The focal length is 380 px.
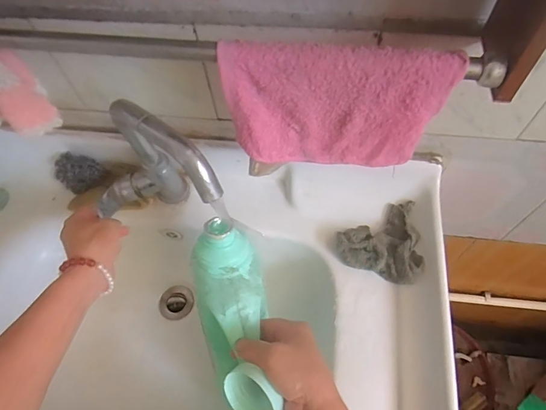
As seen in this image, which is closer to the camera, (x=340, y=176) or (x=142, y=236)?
(x=340, y=176)

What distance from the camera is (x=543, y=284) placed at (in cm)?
91.6

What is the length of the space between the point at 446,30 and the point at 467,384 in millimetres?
1121

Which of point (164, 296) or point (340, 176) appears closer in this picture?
point (340, 176)

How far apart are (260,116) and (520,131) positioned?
1.130 feet

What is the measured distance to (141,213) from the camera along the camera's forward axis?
64.8 centimetres

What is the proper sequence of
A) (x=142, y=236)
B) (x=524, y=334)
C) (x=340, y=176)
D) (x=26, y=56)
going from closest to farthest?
(x=26, y=56) → (x=340, y=176) → (x=142, y=236) → (x=524, y=334)

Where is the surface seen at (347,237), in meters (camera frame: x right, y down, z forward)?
(0.106, 0.046, 0.541)

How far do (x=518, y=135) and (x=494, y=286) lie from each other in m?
0.623

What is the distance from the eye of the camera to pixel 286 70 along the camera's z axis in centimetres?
34.6

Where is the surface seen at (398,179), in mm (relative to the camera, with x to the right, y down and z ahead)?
(187, -38, 566)

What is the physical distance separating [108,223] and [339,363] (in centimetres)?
32.7

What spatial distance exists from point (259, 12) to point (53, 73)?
295 millimetres

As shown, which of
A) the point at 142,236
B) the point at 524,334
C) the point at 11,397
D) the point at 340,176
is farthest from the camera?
the point at 524,334

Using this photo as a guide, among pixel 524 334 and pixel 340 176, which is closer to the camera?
pixel 340 176

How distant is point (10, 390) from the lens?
30.9 cm

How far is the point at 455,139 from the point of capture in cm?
51.9

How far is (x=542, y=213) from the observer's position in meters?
0.650

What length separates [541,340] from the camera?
1.166 metres

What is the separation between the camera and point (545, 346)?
3.844 ft

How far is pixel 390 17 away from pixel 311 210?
29.5 centimetres

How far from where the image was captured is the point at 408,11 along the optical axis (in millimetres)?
390

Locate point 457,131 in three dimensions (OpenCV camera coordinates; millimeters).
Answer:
(245, -98, 506)
